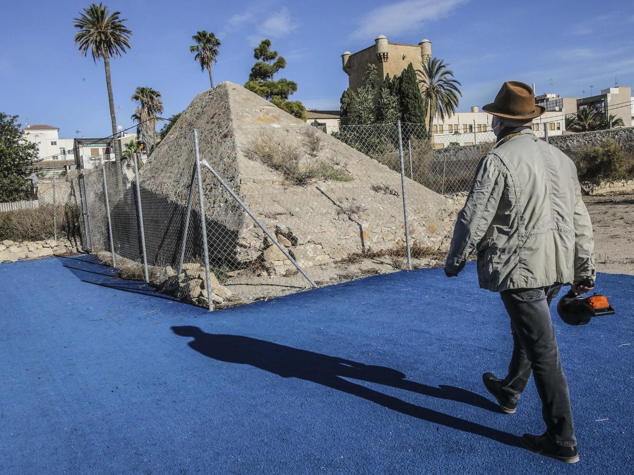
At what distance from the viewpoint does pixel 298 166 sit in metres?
10.2

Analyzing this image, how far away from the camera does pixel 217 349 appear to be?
16.2 ft

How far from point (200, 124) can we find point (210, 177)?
3040mm

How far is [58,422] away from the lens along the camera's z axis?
364 centimetres

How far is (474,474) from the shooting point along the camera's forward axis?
100 inches

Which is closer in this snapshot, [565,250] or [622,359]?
[565,250]

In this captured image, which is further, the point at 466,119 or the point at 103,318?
the point at 466,119

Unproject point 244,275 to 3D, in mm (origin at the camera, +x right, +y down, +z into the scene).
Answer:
(-1261, 666, 8103)

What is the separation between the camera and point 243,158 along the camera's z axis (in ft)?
32.6

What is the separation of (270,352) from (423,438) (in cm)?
211

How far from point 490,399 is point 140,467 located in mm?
2421

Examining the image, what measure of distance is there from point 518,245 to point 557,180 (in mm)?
445

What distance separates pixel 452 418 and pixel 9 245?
16813mm

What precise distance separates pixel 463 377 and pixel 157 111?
3826cm

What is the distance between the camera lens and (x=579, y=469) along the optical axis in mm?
2511

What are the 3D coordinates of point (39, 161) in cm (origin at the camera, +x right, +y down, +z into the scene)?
(-1800, -495, 3036)

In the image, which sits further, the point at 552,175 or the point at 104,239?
the point at 104,239

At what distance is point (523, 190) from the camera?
8.39 feet

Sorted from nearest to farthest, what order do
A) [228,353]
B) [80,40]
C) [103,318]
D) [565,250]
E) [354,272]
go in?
[565,250]
[228,353]
[103,318]
[354,272]
[80,40]

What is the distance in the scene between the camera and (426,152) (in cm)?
1428

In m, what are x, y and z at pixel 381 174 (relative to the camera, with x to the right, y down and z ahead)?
(1.57, -1.53, 11.17)

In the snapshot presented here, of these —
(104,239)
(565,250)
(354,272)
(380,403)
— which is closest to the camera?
(565,250)

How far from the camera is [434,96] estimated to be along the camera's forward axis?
43.6m
